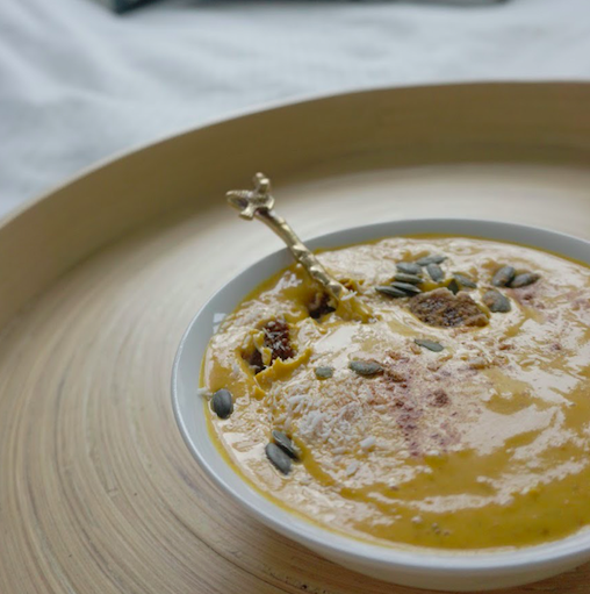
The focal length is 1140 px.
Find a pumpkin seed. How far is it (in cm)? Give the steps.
Position in the image: (366, 367)
Opposite edges: (349, 365), (382, 370)
Size in pixels = sqrt((382 - 349)^2 + (370 - 365)^2) = 33 px
Physical size ≈ 1.1 cm
Distance = focal length * physical size / size in pixels = 1140 * 1.1 / 33 = 38.0 cm
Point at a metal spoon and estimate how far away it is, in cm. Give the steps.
Position in the image: (294, 243)
Opposite edges: (244, 190), (365, 321)
Size in pixels = sqrt((365 - 244)^2 + (321 - 190)^2) = 178 px
Physical size ≈ 6.6 cm
Distance = focal length * physical size / size in pixels = 1140 * 6.6 / 178 = 42.3 cm
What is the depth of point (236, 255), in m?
0.471
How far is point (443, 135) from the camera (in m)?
0.533
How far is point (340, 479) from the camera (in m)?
0.332
